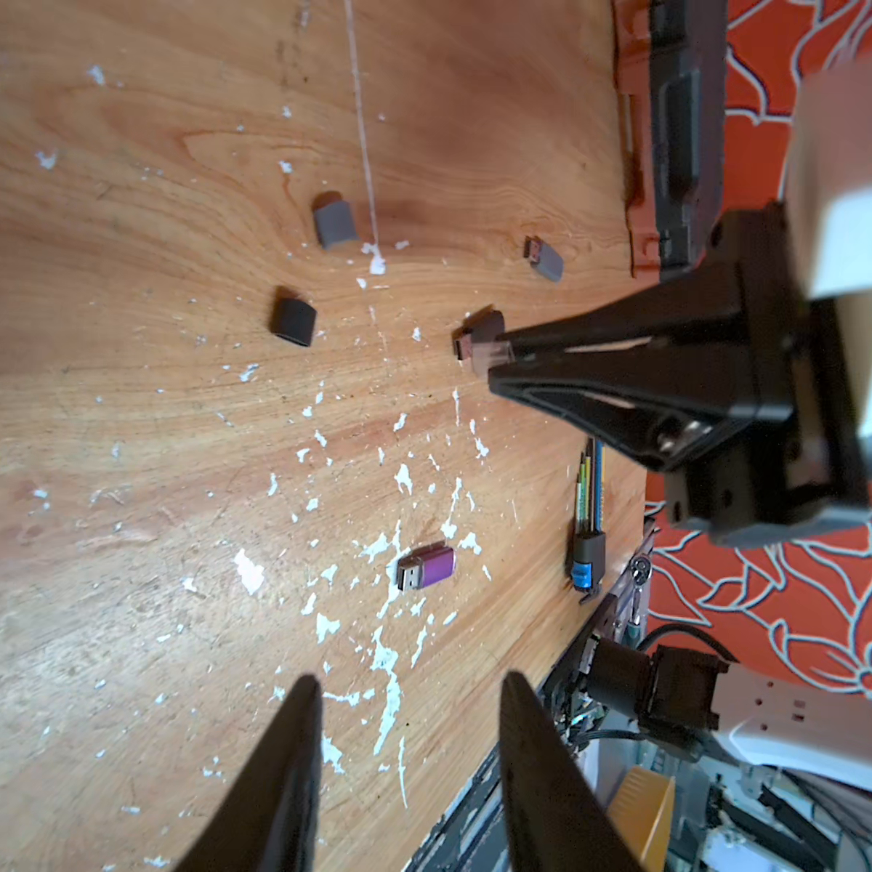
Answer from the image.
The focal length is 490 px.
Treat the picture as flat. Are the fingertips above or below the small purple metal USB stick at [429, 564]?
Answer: below
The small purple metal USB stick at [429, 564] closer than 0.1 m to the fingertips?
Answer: no
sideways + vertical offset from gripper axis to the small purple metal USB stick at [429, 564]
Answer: 0.011 m to the right, 0.108 m down
